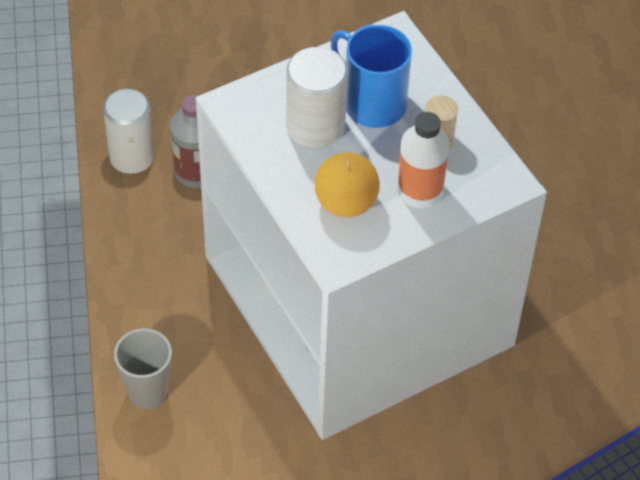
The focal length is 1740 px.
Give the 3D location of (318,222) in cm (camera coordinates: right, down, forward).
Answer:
(-0.2, -2.1, 208.2)

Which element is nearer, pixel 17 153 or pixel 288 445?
pixel 288 445

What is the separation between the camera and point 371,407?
2.318 metres

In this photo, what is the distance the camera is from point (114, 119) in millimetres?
2466

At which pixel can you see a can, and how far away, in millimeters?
(129, 131), 2478 millimeters

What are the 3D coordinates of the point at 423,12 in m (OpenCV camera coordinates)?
(0.164, -0.360, 2.757)

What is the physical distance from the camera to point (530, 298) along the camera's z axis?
2.450m

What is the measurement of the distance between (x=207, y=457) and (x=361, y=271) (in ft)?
1.339

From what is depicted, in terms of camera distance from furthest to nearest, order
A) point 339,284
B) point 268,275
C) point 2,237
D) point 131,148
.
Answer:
point 2,237, point 131,148, point 268,275, point 339,284

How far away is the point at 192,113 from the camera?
243.9 cm

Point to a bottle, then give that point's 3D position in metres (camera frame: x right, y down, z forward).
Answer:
[423, 162], at (0.120, -0.090, 2.023)

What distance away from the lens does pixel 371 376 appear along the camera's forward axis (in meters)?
2.247

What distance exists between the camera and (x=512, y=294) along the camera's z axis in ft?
7.480

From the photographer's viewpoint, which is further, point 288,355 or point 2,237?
point 2,237

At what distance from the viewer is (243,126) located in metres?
2.164

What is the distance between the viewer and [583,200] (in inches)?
100.41

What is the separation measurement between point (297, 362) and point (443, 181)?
415mm

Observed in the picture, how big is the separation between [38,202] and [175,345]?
1366 mm

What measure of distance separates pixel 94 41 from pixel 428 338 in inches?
31.57
